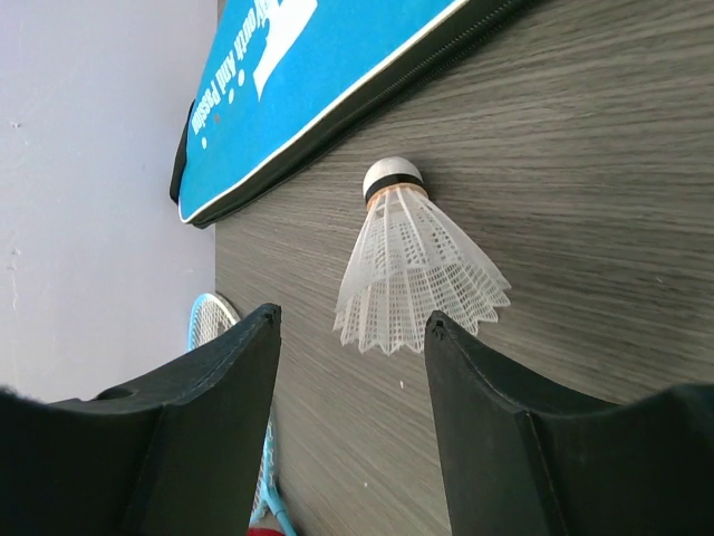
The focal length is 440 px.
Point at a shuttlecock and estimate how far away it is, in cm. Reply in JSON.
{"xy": [442, 278], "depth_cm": 17.2}
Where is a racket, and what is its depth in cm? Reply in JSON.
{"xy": [214, 315], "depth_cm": 43.5}
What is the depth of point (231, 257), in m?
0.401
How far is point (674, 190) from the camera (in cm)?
11.5
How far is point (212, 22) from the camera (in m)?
0.474
